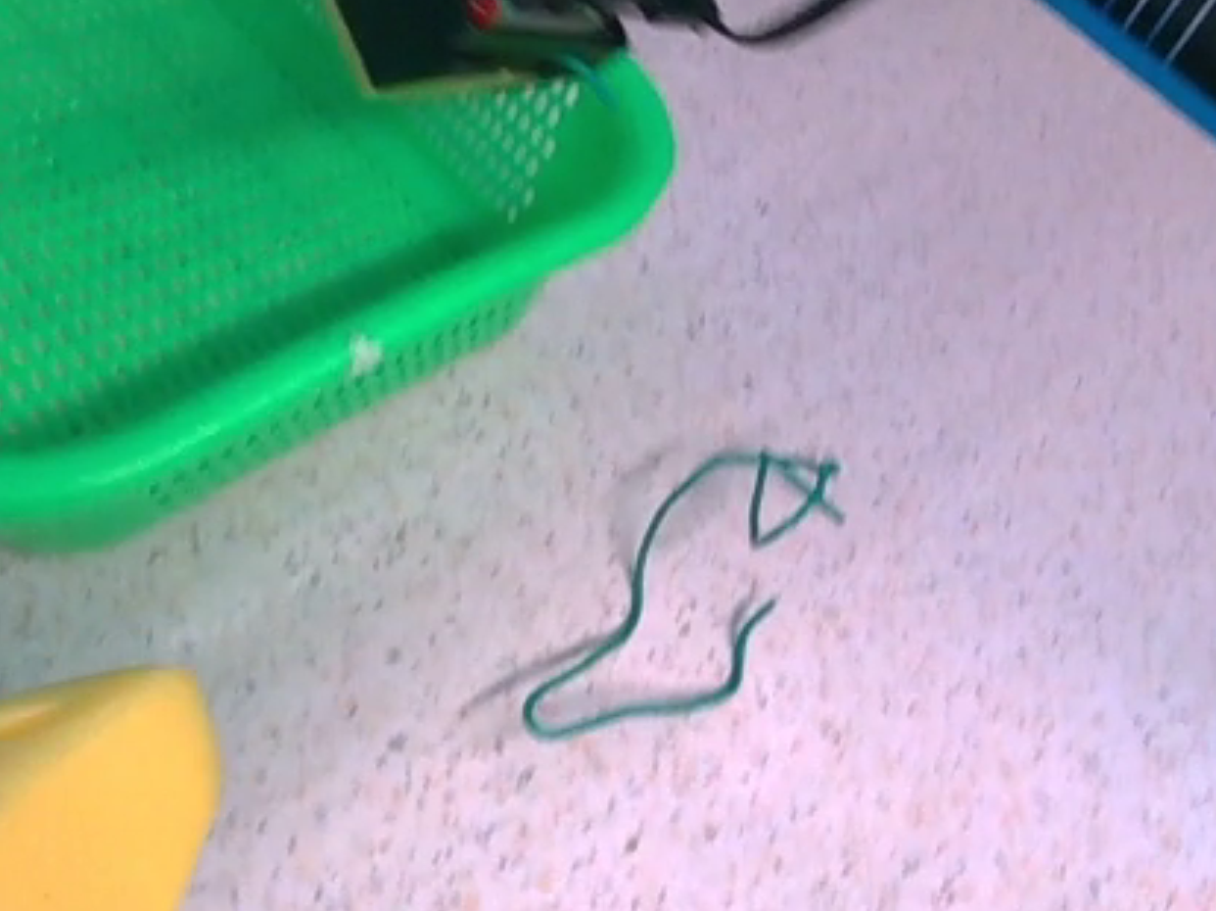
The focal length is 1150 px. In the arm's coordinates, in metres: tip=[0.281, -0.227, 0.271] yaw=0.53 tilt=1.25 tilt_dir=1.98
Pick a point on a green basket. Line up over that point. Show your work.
Green basket: at (130, 236)
Where the gripper would land: below the image
Offset right in the image ≈ -0.160 m
Offset up in the image ≈ 0.254 m
Image right, in the arm's axes = (cos(yaw), sin(yaw)) = (cos(0.53), sin(0.53)) = (0.863, 0.506)
Image up, in the arm's axes = (-sin(yaw), cos(yaw)) = (-0.506, 0.863)
Move = offset right * image right + offset up * image up = -0.160 * (0.863, 0.506) + 0.254 * (-0.506, 0.863) = (-0.267, 0.138) m
Target = tip + move = (0.281, -0.227) + (-0.267, 0.138) = (0.014, -0.089) m
Distance to move = sqrt((-0.267)^2 + 0.138^2) = 0.301 m
Already lined up (within 0.02 m)? 0.301 >= 0.02, so no
